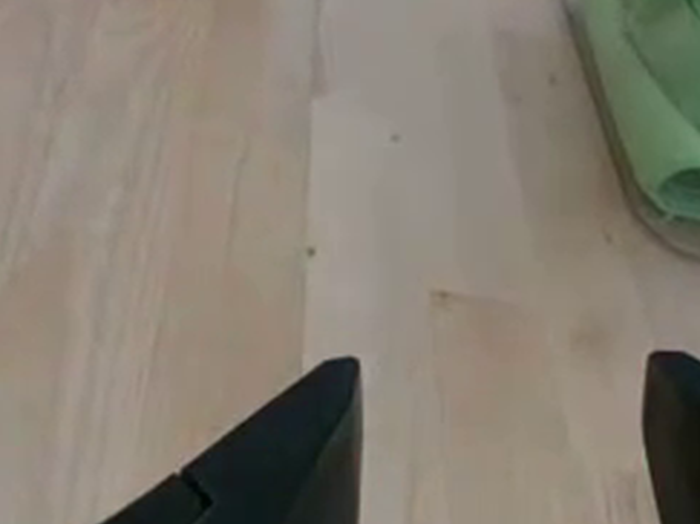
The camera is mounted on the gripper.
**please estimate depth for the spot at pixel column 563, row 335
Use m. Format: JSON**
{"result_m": 0.349}

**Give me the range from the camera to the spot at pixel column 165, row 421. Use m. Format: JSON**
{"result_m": 0.276}

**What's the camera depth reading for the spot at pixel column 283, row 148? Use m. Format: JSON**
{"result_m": 0.373}

